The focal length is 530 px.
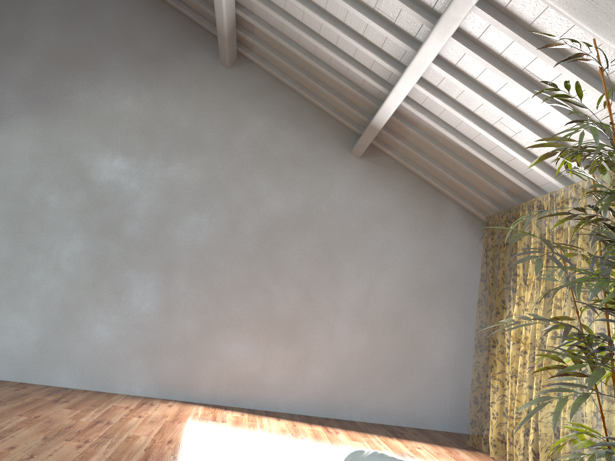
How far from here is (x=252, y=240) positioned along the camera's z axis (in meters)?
6.48

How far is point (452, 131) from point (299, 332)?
2.90 m

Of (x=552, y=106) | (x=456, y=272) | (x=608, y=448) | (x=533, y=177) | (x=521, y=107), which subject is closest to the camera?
(x=608, y=448)

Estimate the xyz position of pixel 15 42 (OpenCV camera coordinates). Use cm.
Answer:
(-356, -230, 650)

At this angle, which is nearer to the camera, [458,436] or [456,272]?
[458,436]

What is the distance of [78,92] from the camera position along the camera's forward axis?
21.3 feet

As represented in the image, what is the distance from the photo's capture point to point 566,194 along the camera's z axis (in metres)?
13.2

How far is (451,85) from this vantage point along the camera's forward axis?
4687 mm

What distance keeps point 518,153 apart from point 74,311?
199 inches

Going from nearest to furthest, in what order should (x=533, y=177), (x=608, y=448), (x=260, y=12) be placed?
(x=608, y=448)
(x=533, y=177)
(x=260, y=12)

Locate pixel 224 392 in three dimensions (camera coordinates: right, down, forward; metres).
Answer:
(-0.97, 1.89, 6.19)

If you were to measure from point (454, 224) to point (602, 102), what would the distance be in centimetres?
313

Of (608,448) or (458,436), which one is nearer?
(608,448)

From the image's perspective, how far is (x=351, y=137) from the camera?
6.81 meters

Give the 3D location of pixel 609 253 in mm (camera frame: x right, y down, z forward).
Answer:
(1047, 78, 1848)

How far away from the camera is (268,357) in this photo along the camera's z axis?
20.7 feet

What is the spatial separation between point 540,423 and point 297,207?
1738cm

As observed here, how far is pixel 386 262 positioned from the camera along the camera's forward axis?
261 inches

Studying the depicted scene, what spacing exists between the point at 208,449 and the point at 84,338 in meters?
2.60

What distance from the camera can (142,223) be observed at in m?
6.36

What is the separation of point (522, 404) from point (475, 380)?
8.75 metres

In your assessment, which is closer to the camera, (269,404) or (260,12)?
(260,12)

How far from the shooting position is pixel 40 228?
20.4 ft
